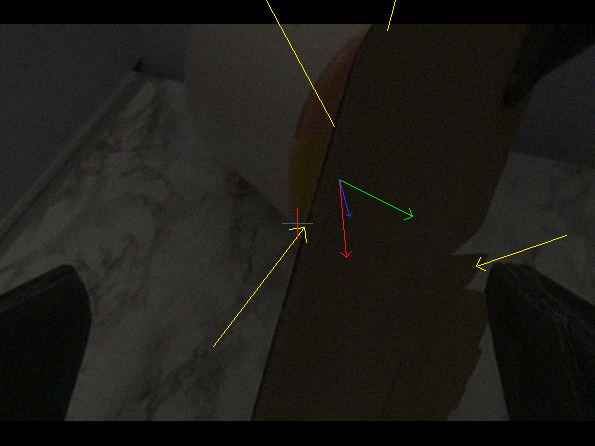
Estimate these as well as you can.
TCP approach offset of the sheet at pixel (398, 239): 9 centimeters
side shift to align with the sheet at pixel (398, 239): 4 centimeters to the right
